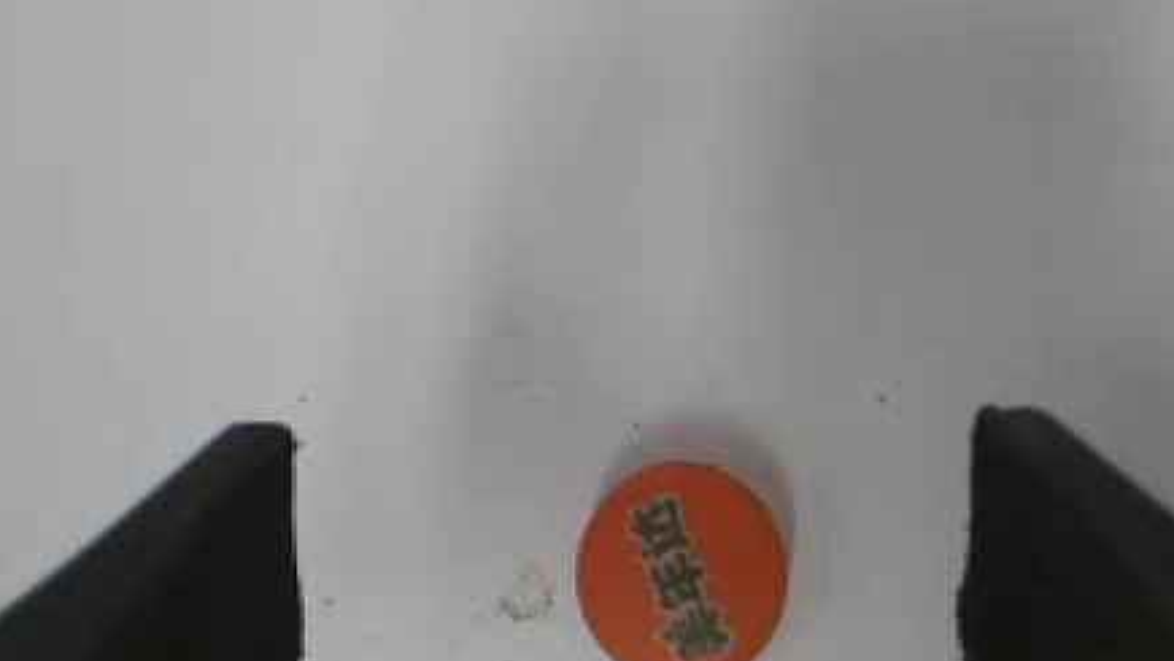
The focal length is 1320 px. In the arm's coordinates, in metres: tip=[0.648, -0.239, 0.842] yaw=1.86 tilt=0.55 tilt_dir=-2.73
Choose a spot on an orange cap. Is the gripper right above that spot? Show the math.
Orange cap: pixel (681, 565)
Where the gripper would land: (658, 487)
Gap right in the image ≈ 0.003 m
Gap up in the image ≈ -0.009 m
Image right, in the arm's axes = (cos(yaw), sin(yaw)) = (cos(1.86), sin(1.86)) = (-0.285, 0.958)
Image up, in the arm's axes = (-sin(yaw), cos(yaw)) = (-0.958, -0.285)
Move = gap right × image right + gap up × image up = 0.003 × (-0.285, 0.958) + (-0.009) × (-0.958, -0.285) = (0.008, 0.005) m
Goal = tip + move = (0.648, -0.239) + (0.008, 0.005) = (0.656, -0.234) m
Distance to move = √(0.008² + 0.005²) = 0.009 m
Lined up (within 0.02 m)? 0.009 < 0.02, so yes
